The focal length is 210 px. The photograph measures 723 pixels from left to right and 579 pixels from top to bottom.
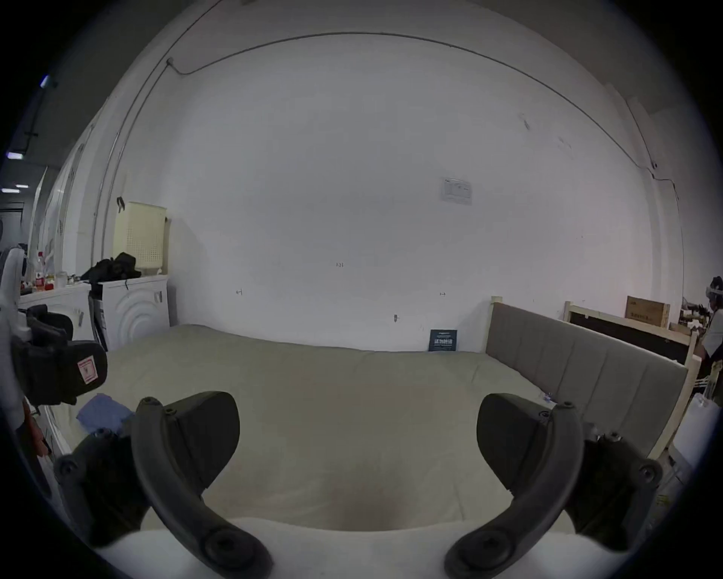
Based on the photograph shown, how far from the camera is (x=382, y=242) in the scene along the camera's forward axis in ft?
3.854

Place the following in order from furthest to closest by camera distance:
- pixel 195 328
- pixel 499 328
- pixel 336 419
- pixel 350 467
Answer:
pixel 195 328
pixel 499 328
pixel 336 419
pixel 350 467

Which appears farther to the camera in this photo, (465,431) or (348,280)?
(348,280)

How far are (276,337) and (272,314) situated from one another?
146 mm

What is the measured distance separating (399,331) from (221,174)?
1.573 metres

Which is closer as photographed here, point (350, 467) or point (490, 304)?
point (350, 467)

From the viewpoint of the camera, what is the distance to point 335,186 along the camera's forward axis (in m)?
1.142

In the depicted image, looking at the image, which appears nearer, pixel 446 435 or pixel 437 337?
pixel 446 435

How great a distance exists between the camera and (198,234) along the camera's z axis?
1.170 m

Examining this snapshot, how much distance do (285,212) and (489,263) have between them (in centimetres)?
127.7

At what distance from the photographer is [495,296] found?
1141mm

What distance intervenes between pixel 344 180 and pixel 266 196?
487 mm

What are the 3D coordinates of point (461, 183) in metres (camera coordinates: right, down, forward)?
(0.623, -0.665, 1.133)

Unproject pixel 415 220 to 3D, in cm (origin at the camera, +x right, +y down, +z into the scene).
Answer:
(30.9, -39.6, 116.1)

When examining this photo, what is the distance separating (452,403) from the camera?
2.104ft

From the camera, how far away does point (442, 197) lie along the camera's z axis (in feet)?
3.757

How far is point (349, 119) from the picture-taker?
1088 mm

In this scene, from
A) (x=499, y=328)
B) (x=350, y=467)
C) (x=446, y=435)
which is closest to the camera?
(x=350, y=467)

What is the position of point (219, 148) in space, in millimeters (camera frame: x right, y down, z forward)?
(-1024, -1019, 1098)

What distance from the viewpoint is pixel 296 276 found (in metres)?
1.191

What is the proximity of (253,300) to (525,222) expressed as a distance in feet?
6.155

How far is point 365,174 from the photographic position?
1134 millimetres

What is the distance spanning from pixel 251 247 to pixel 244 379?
79.9cm
